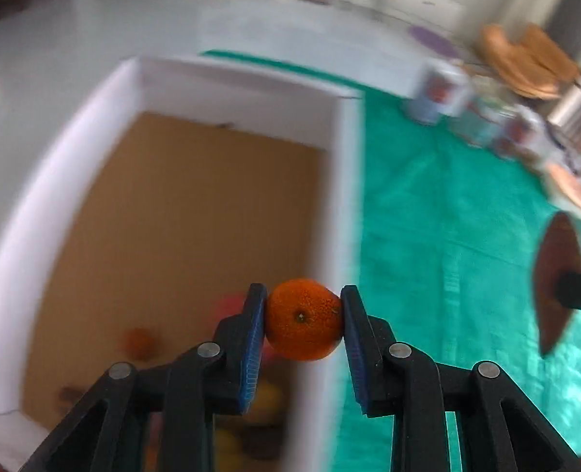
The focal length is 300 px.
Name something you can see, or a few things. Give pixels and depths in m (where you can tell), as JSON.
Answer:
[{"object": "sweet potato", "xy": [554, 283]}, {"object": "green cloth", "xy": [459, 235], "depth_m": 0.406}, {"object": "wooden chair", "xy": [527, 65], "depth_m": 1.475}, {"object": "white box", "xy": [344, 166], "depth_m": 0.287}, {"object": "small orange mandarin", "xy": [303, 320], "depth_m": 0.109}]

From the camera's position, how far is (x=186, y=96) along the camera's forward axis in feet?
1.20

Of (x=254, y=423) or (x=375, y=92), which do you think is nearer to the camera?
(x=254, y=423)

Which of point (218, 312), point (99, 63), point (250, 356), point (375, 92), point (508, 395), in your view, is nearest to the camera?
point (508, 395)

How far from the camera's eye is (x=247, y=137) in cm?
40.4

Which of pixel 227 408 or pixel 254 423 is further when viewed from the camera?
pixel 254 423

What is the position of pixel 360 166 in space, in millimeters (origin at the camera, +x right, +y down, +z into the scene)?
(104, -102, 425)

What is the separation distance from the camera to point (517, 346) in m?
0.34

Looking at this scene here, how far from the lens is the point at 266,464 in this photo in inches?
9.34

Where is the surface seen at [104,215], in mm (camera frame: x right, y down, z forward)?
(-231, -22, 319)

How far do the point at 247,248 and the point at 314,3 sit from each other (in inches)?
98.16

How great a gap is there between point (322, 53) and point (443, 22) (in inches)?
64.46

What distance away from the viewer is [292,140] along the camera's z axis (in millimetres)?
408

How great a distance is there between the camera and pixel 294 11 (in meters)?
1.78

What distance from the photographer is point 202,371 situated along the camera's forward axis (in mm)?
75

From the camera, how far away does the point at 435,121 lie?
0.49 metres

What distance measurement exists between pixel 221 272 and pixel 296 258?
8.6cm

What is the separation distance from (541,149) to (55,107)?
6.346 feet
